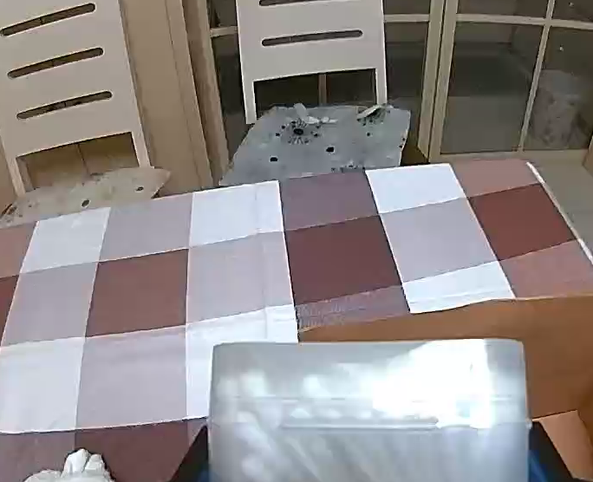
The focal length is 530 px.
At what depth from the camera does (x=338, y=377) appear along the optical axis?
9.6 cm

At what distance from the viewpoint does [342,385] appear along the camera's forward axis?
95mm

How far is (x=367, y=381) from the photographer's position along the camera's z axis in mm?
95

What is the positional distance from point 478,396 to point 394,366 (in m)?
0.017

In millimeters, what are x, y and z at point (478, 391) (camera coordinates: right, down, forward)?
(33, 27, 90)

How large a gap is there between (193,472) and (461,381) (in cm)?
5.5

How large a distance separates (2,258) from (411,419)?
559 mm

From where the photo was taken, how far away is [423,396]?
0.300 ft

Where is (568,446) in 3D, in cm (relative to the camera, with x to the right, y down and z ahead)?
(19.2, 14.6, 32.4)

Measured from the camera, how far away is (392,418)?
0.091m

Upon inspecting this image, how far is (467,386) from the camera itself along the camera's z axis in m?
0.091

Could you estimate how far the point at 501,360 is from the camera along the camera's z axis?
93 millimetres

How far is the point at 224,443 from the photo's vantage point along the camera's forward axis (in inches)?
3.77

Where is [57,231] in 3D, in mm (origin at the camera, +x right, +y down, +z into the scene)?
(-262, -16, 541)

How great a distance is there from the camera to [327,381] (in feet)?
0.316
